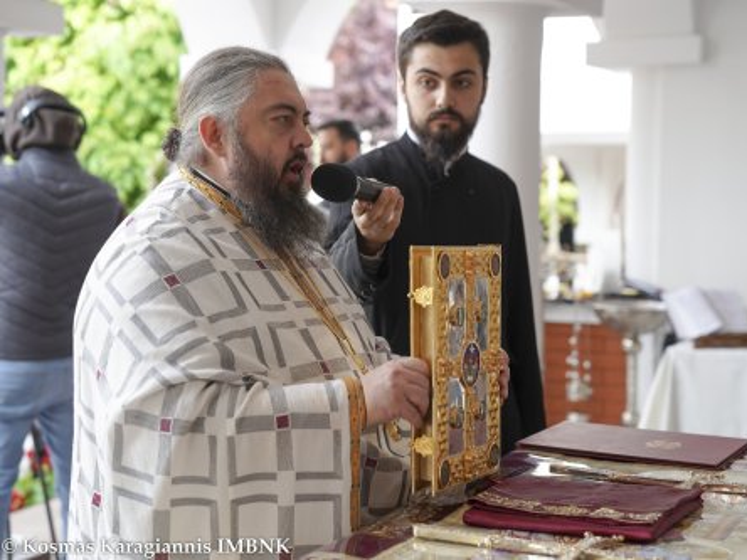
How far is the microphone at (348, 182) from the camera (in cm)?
252.7
